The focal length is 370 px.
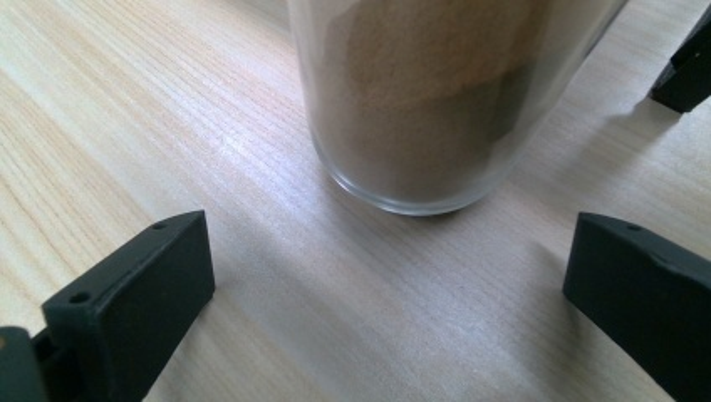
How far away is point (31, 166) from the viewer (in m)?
0.155

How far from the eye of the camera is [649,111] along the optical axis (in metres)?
0.172

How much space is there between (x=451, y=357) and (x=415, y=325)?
0.051ft

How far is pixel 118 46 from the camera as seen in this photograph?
189 millimetres

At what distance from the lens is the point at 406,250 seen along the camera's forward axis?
0.458 feet

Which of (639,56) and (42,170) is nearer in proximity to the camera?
(42,170)

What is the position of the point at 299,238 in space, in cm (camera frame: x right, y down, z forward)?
(-2.1, 1.4, 14.1)

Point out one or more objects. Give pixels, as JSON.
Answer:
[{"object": "jar", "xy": [436, 101]}]

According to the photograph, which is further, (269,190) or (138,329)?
(269,190)

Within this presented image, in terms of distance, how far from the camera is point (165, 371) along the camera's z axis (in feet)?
0.357

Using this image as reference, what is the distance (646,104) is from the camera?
0.570ft

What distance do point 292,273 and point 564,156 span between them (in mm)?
127

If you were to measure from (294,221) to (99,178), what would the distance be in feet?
0.282

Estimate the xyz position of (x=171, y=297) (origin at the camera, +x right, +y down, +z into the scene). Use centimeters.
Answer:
(-3.9, 2.1, 7.8)

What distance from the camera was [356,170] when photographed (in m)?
0.123

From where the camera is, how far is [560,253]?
139 mm

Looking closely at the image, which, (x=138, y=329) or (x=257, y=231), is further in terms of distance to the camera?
(x=257, y=231)

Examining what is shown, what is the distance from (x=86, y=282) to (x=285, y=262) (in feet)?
0.258
